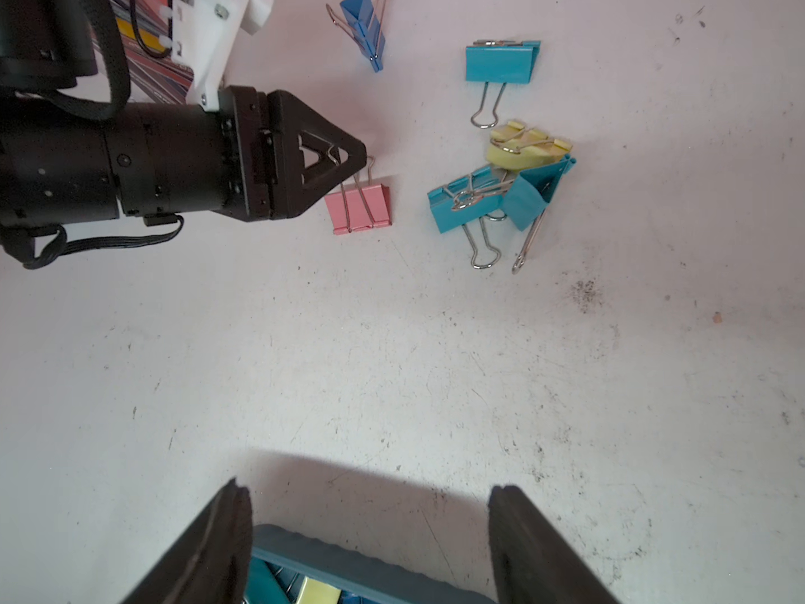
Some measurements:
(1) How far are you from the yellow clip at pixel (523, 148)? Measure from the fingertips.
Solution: 25.4 cm
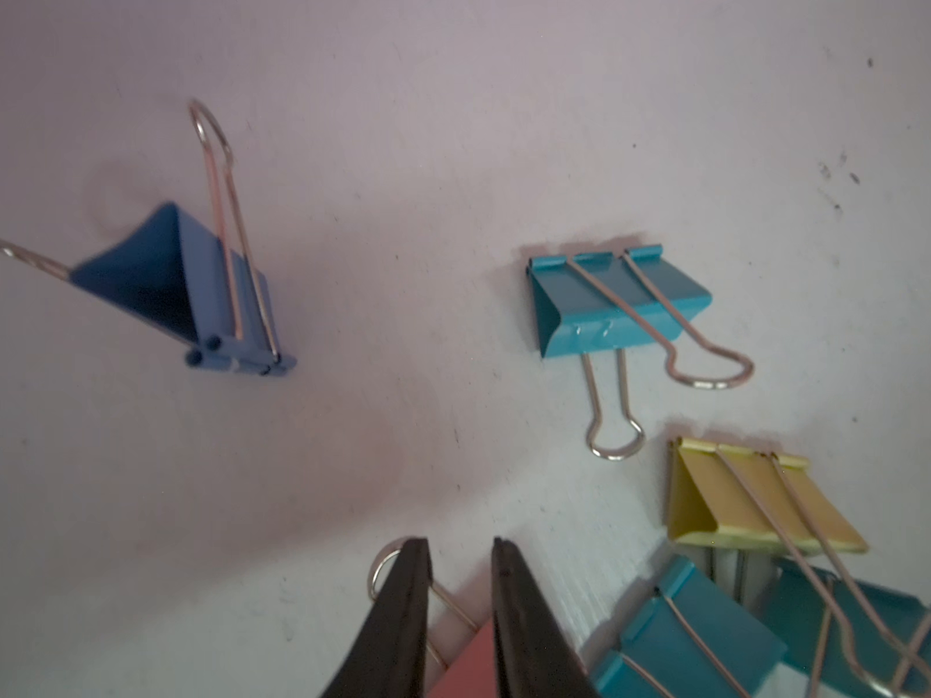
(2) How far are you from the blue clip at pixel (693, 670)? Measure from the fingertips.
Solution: 9.0 cm
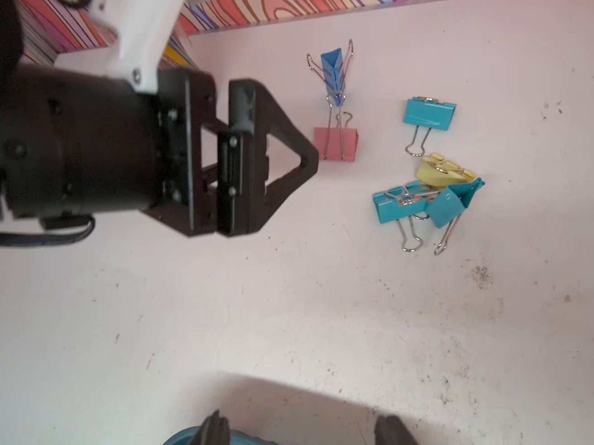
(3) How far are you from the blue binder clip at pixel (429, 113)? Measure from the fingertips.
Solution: 35.1 cm
